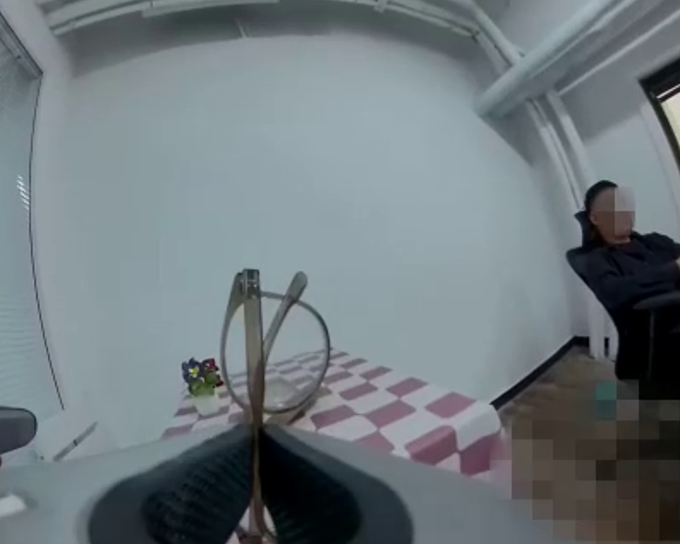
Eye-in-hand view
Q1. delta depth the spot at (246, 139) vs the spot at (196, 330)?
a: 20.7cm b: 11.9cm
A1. a: 20.7cm

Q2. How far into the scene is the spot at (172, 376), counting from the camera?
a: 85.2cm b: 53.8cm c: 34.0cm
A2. a: 85.2cm

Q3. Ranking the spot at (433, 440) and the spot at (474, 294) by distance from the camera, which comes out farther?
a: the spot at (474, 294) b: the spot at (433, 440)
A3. a: the spot at (474, 294)

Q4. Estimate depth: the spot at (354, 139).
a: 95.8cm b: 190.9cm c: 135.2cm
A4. c: 135.2cm

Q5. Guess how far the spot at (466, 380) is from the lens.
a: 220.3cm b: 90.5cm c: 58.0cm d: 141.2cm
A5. d: 141.2cm

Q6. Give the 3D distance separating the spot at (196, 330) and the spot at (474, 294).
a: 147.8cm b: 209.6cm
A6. a: 147.8cm

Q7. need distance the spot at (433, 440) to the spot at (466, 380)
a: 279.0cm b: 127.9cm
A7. b: 127.9cm

